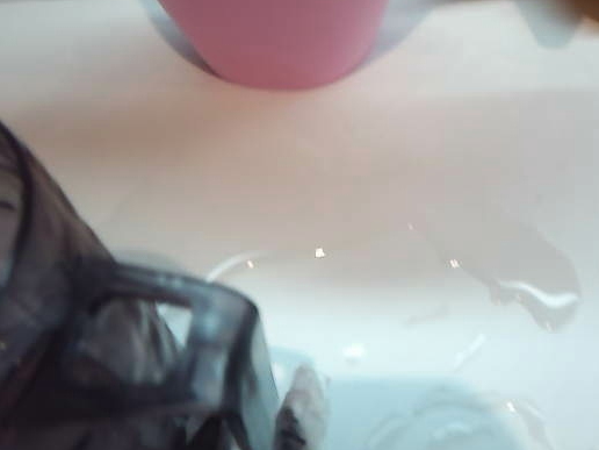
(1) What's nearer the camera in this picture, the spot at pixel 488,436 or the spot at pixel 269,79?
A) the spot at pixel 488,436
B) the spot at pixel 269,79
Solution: A
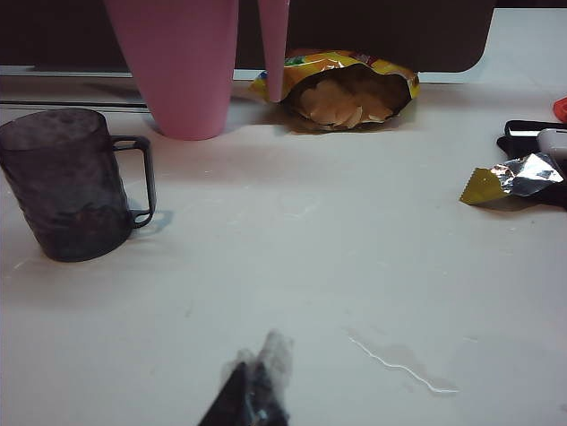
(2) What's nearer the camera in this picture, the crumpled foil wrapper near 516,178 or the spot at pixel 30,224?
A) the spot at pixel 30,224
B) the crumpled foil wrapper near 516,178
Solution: A
